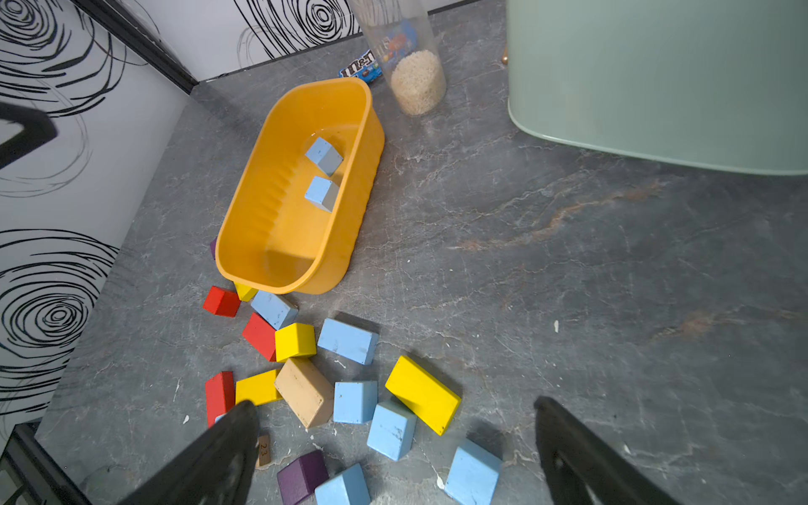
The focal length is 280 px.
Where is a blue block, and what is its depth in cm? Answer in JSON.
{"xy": [472, 479], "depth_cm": 19.7}
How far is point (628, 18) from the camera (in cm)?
15.5
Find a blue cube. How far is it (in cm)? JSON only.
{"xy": [354, 395], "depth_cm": 24.7}
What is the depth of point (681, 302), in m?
0.202
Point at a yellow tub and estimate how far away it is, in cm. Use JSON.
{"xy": [284, 244], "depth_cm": 37.8}
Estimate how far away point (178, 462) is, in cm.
6.8
